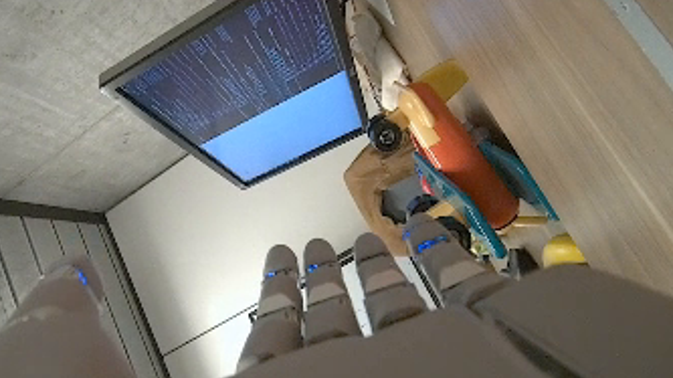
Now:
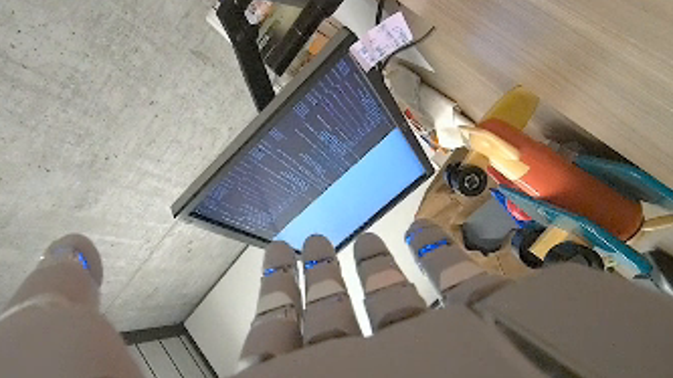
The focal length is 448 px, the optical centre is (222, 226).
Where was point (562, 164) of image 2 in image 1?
[469, 145]
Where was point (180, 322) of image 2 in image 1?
[103, 211]
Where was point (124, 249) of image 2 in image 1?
[56, 119]
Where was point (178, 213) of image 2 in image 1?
[105, 84]
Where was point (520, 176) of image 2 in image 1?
[430, 145]
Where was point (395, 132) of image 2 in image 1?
[341, 74]
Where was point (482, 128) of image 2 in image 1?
[411, 88]
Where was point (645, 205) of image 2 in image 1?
[522, 202]
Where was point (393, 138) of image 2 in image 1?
[338, 80]
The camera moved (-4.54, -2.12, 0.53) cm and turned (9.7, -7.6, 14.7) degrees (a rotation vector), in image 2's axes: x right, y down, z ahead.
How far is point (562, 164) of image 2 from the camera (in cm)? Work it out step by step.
Same point in image 1: (469, 145)
Lens distortion: small, but non-square pixels can throw off triangulation
Depth by eye ≈ 56.0 cm
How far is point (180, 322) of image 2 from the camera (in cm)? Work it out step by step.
Same point in image 1: (103, 211)
Lens distortion: small, but non-square pixels can throw off triangulation
Depth by eye ≈ 263.8 cm
